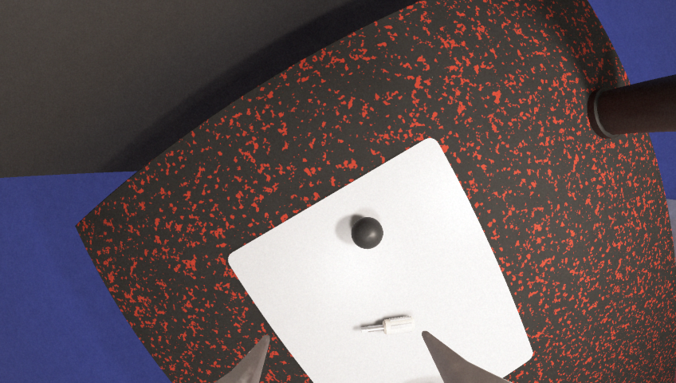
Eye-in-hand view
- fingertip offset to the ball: Right by 1.6 inches, up by 0.4 inches, forward by 9.6 inches.
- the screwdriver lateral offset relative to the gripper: Right by 3.3 inches.
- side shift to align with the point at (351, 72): Right by 1.0 inches.
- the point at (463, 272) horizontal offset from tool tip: Right by 7.6 inches.
